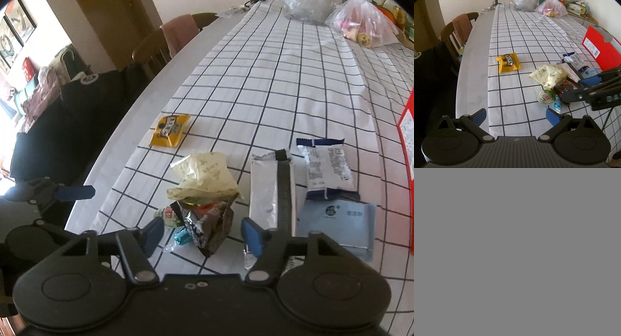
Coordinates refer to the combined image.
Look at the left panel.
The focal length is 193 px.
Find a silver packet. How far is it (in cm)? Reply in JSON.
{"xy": [266, 196], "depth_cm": 17.5}
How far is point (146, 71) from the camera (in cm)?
61.8
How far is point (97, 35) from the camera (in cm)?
135.8
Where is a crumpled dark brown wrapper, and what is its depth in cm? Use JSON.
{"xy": [209, 224], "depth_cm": 13.7}
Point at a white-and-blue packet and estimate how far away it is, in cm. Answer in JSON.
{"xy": [327, 168], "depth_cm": 17.4}
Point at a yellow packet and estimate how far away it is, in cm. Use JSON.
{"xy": [169, 129], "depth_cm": 25.6}
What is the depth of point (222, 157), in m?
0.198
